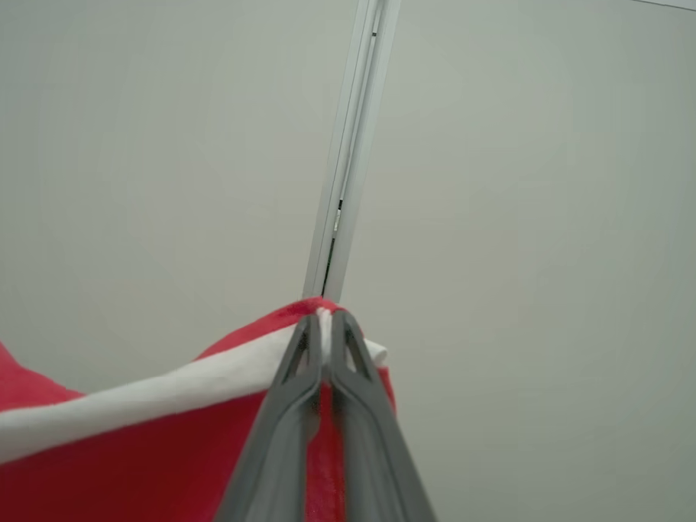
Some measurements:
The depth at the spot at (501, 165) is 70.4 cm.
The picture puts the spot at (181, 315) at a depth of 72.0 cm.
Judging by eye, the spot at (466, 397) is 68.9 cm from the camera.
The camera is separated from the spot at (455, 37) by 72.1 cm.
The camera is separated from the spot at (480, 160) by 70.7 cm.
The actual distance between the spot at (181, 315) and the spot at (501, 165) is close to 66.5 cm.
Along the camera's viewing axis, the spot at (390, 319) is 70.7 cm out.
